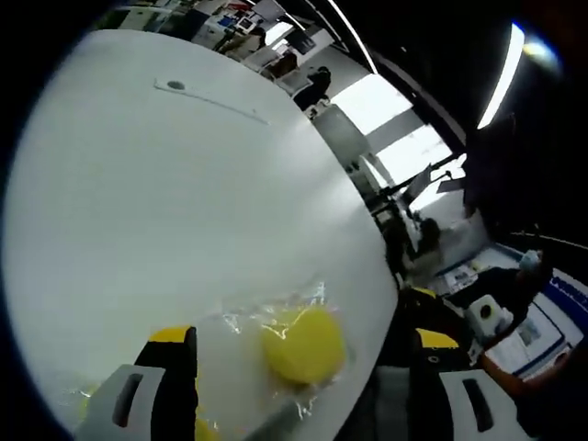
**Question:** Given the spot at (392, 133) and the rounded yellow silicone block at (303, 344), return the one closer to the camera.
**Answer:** the rounded yellow silicone block at (303, 344)

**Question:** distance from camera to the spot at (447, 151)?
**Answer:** 2.98 metres

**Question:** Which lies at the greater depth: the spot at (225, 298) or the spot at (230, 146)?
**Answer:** the spot at (230, 146)

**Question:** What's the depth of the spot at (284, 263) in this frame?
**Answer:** 0.23 metres

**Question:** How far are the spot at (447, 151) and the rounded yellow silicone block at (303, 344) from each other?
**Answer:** 4.61 metres

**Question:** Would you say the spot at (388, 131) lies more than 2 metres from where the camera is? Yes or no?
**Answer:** yes

